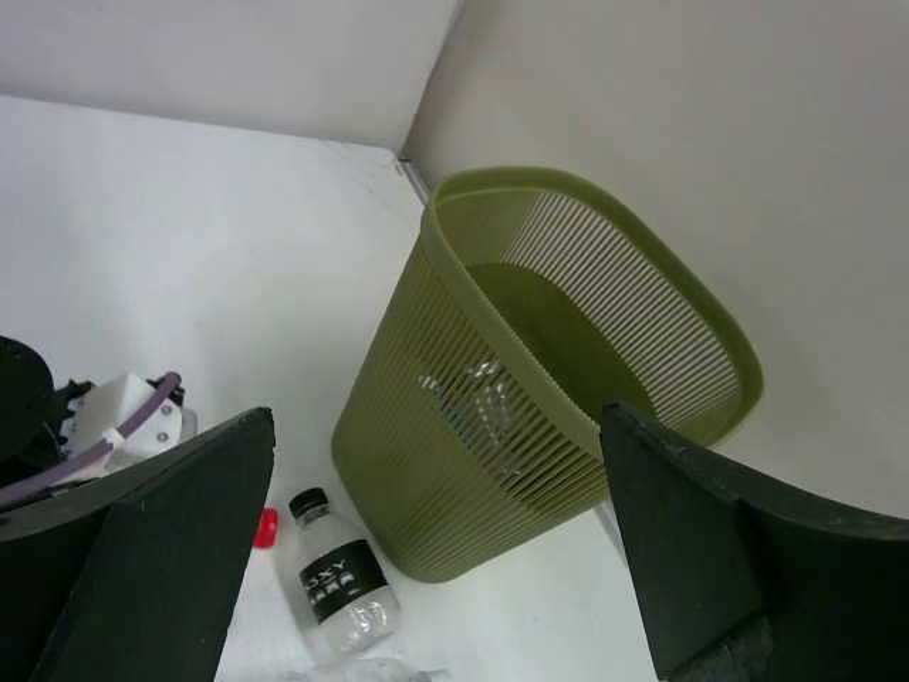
Where, left or right, would the lid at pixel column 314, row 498 be in a left-right mirrored copy of the picture?

Right

Was the camera aimed too far right to have the lid centred?

Yes

